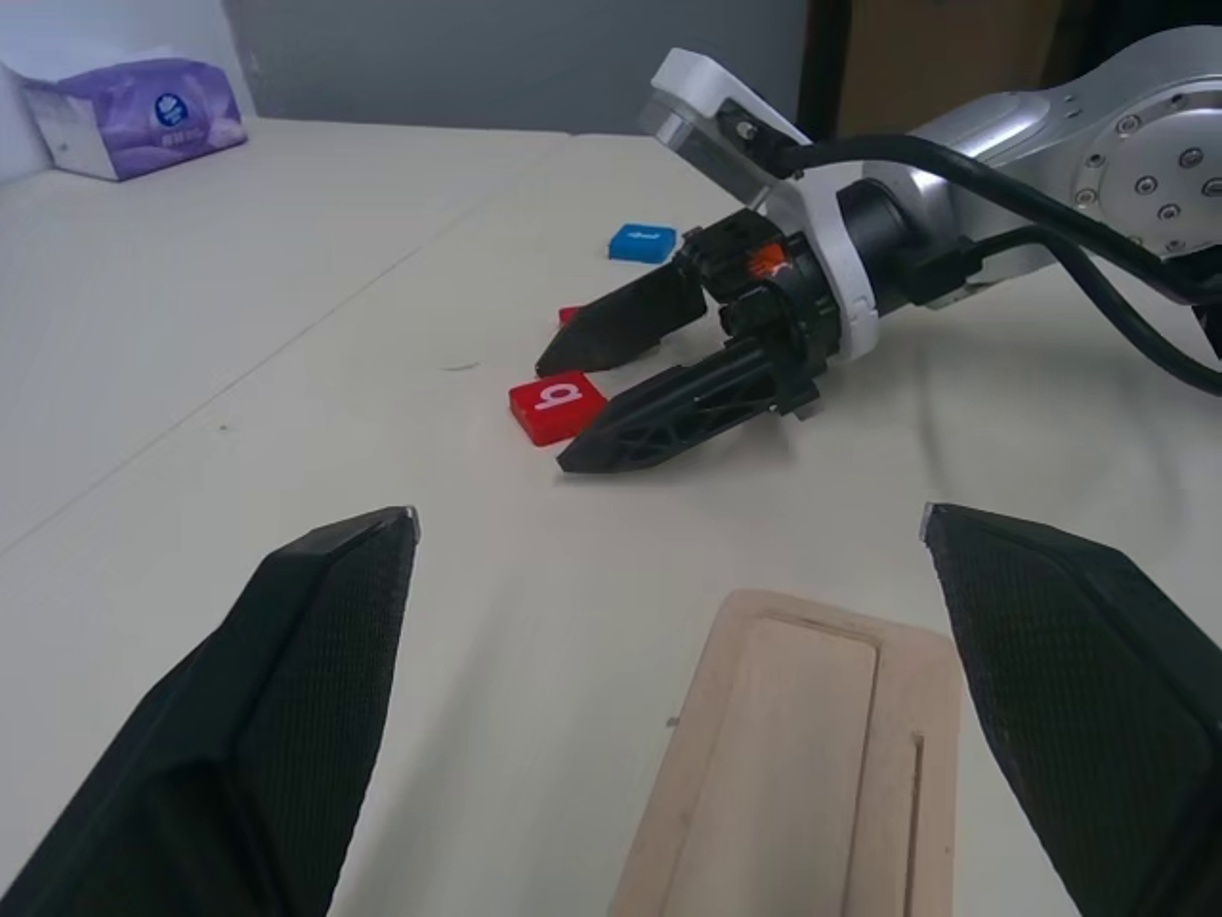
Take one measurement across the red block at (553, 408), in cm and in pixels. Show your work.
Physical size ≈ 3.3 cm
Edges: (519, 420), (598, 394)
Size in pixels = √((598 - 519)² + (420 - 394)²) = 83 px
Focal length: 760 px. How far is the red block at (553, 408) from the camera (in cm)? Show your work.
Depth = focal length × physical size / size in pixels = 760 × 3.3 / 83 = 30.2 cm
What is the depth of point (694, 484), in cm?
26.6
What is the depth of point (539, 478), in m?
0.274
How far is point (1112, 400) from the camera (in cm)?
30.5
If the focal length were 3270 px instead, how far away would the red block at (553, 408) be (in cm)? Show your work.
Depth = focal length × physical size / size in pixels = 3270 × 3.3 / 83 = 130.0 cm
